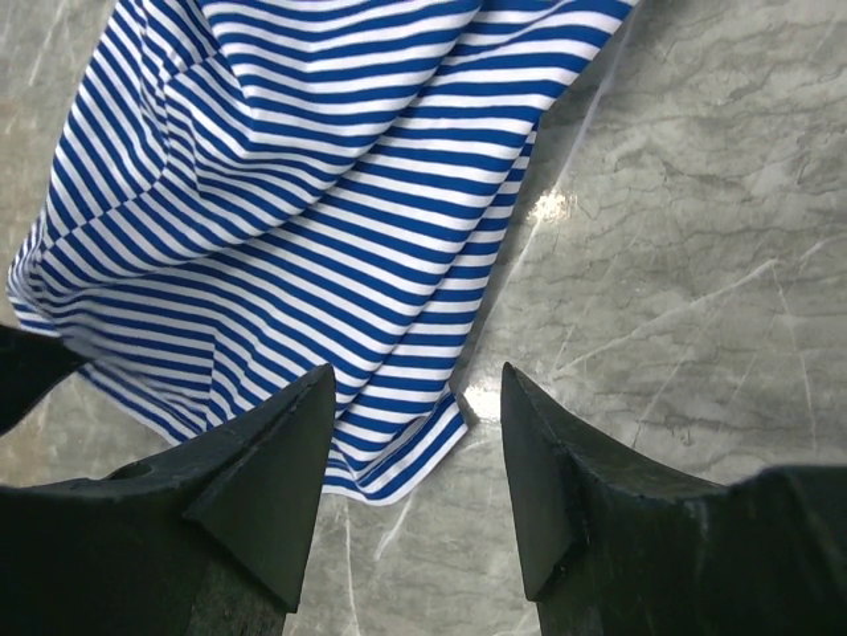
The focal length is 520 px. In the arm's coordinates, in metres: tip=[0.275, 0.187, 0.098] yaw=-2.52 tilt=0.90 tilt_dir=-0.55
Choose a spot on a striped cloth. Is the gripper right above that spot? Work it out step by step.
Striped cloth: at (286, 178)
Spot straight below the gripper: (512, 346)
Error right in the picture ≈ -0.103 m
Error up in the picture ≈ 0.076 m
Picture right, in the arm's axes = (cos(yaw), sin(yaw)) = (cos(-2.52), sin(-2.52)) = (-0.813, -0.582)
Picture up, in the arm's axes = (-sin(yaw), cos(yaw)) = (0.582, -0.813)
Move = error right × picture right + error up × picture up = -0.103 × (-0.813, -0.582) + 0.076 × (0.582, -0.813) = (0.128, -0.002) m
New position = tip + move = (0.275, 0.187) + (0.128, -0.002) = (0.403, 0.185) m
Length of the move = √(0.128² + (-0.002)²) = 0.128 m
Lined up (within 0.02 m)? 0.128 ≥ 0.02, so no
